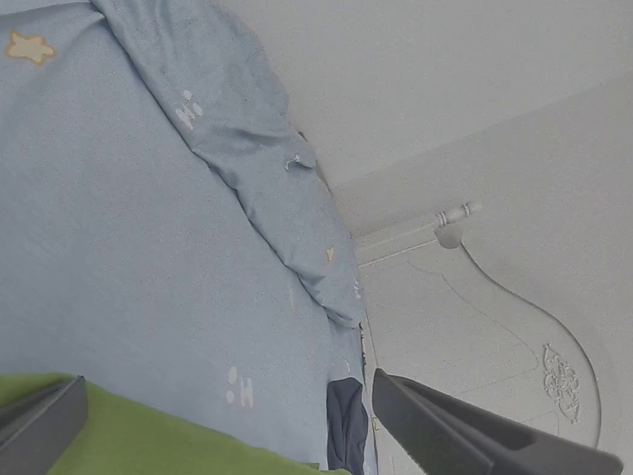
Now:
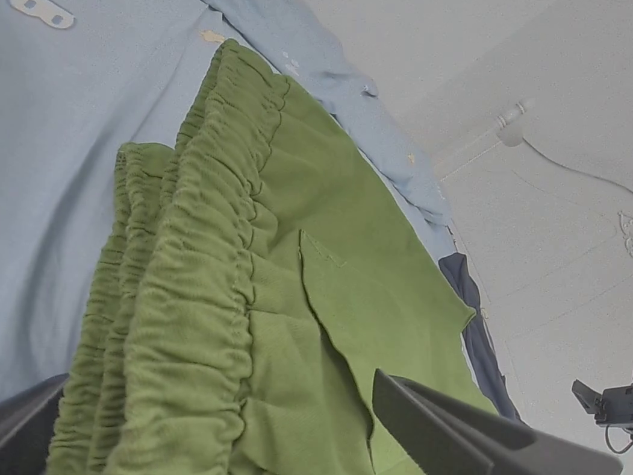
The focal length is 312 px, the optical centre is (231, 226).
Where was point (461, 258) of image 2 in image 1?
[357, 385]
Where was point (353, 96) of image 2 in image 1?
[273, 168]
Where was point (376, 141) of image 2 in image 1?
[288, 229]
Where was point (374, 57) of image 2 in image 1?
[331, 120]
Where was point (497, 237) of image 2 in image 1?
[408, 341]
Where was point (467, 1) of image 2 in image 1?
[441, 89]
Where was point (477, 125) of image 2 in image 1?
[415, 216]
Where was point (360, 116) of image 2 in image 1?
[274, 196]
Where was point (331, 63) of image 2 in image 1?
[256, 119]
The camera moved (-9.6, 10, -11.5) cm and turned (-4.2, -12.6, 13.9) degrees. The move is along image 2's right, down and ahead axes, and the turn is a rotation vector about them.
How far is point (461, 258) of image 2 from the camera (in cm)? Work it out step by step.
Match in image 1: (357, 385)
Lens distortion: too large to triangulate
Depth by eye ≈ 52.9 cm
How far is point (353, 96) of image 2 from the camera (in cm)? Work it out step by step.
Match in image 1: (273, 168)
Lens distortion: too large to triangulate
Depth by eye ≈ 51.7 cm
